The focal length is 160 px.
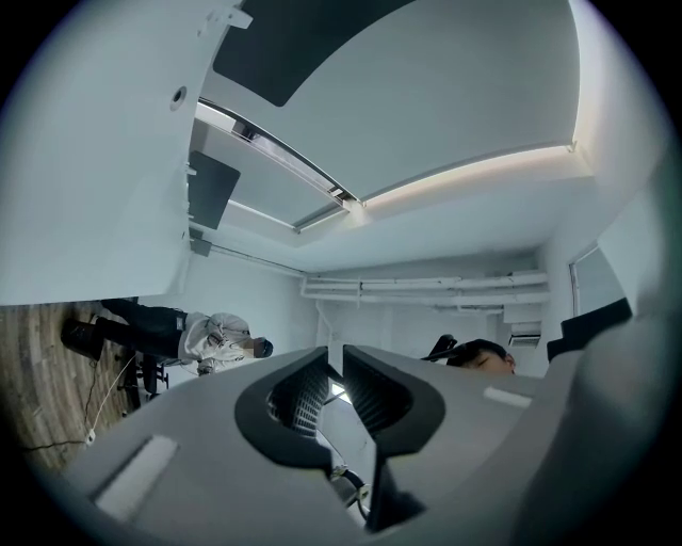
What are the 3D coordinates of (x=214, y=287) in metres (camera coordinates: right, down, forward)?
(-1.790, 0.218, 1.969)

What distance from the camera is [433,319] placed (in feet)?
6.03

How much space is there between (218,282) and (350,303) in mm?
2113

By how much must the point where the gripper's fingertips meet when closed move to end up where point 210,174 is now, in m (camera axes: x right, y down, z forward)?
(-0.579, -0.488, 0.423)

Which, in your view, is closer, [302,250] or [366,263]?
[302,250]

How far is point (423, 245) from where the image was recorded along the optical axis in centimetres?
123.4

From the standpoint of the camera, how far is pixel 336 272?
242.6 centimetres

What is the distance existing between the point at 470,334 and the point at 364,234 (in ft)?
5.70

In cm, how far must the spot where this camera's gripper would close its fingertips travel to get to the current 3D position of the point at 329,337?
293.0

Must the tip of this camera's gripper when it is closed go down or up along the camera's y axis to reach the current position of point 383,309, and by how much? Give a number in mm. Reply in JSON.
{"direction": "down", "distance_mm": 513}

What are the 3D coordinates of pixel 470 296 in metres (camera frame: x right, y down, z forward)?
(1.173, 0.222, 1.204)

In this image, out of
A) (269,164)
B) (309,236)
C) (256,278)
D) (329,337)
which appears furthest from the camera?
(329,337)

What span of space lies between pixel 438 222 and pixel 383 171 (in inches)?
17.91

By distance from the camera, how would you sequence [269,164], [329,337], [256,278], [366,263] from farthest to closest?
[329,337] → [256,278] → [366,263] → [269,164]

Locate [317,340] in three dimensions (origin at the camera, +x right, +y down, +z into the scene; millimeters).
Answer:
(-434, 1321, 2946)

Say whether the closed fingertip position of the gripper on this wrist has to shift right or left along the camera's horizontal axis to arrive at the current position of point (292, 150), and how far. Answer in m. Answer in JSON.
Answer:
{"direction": "left", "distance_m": 0.236}

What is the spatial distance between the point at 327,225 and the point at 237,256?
148.2cm

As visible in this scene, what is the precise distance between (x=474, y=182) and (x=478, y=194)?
6.3cm

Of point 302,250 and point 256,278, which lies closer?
point 302,250

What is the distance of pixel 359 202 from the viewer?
0.99m

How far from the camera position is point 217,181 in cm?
58.2

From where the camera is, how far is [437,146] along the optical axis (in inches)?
20.94

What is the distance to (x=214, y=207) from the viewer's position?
775 mm

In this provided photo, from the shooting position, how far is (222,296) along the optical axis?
203.2 cm

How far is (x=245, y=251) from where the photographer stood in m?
1.85

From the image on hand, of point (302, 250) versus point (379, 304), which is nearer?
point (302, 250)

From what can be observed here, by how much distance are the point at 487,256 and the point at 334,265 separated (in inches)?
68.55
